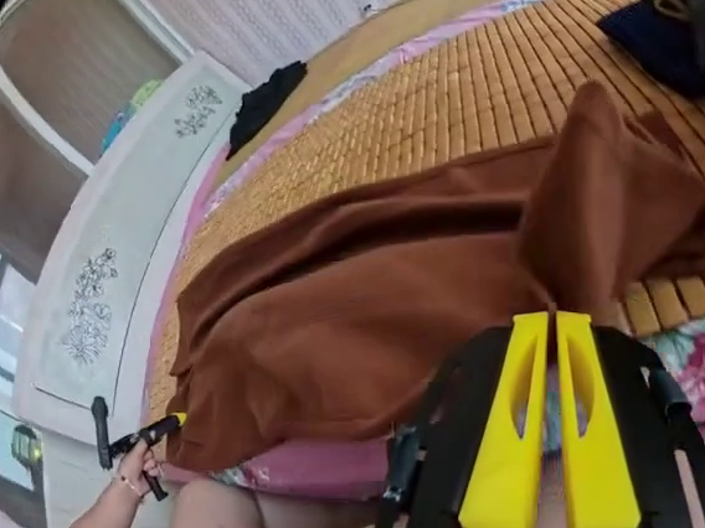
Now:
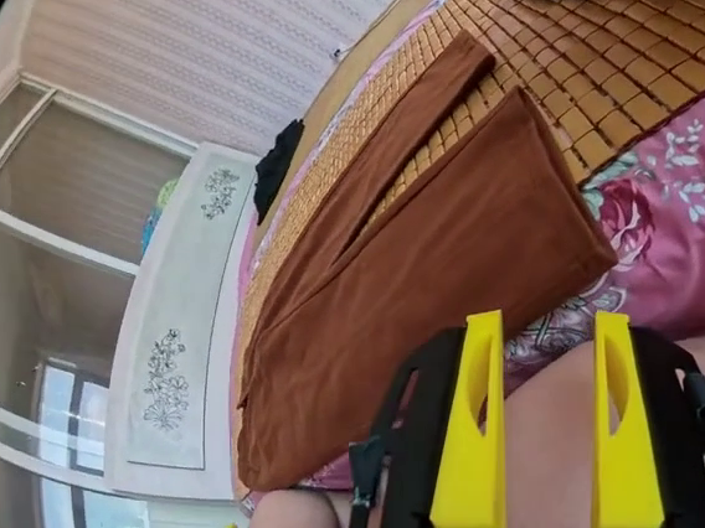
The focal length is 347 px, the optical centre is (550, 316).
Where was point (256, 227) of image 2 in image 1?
[222, 163]
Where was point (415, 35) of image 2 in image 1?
[472, 33]
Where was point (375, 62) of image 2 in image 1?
[414, 40]
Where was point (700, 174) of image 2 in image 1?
out of view
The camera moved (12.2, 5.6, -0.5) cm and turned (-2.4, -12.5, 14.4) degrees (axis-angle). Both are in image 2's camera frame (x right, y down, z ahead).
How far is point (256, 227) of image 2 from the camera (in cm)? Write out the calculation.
Same point in image 1: (222, 163)
Lens distortion: too large to triangulate
Estimated depth: about 129.4 cm
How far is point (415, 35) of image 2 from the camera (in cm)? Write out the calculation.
Same point in image 1: (472, 33)
Lens distortion: too large to triangulate
Estimated depth: about 60.6 cm
